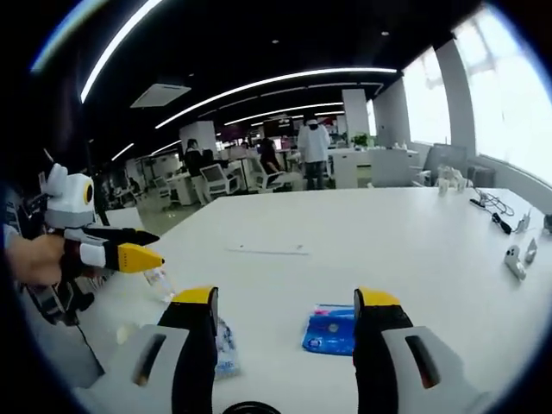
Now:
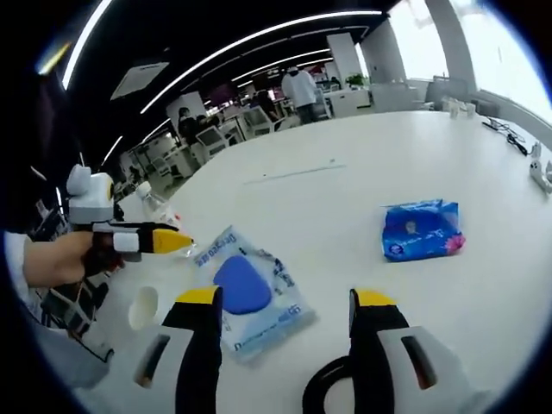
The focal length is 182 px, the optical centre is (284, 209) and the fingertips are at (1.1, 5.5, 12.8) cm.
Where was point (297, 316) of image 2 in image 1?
[229, 369]
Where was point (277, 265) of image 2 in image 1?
[227, 331]
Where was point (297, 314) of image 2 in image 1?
[229, 367]
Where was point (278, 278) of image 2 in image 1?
[225, 341]
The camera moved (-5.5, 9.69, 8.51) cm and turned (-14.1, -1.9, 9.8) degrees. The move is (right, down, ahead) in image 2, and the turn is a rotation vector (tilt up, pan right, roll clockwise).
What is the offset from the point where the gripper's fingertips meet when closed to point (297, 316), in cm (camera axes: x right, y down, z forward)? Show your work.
Match in image 1: (229, 369)
Lens distortion: too large to triangulate
Estimated depth ≈ 17.3 cm
Right of the camera ≈ 1.5 cm
Down from the camera ≈ 11.7 cm
From the fingertips = (right, down, depth) - fingertips = (1.5, 11.7, 17.3) - (1.1, 5.5, 12.8) = (0.4, 6.2, 4.5) cm
Between the fingers? no
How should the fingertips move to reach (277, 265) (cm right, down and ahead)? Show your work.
Match in image 1: (227, 331)
Lens distortion: too large to triangulate
Estimated depth ≈ 24.7 cm
Right of the camera ≈ -1.0 cm
Down from the camera ≈ 7.8 cm
From the fingertips = (right, down, depth) - fingertips = (-1.0, 7.8, 24.7) - (1.1, 5.5, 12.8) = (-2.1, 2.3, 11.9) cm
Between the fingers? no
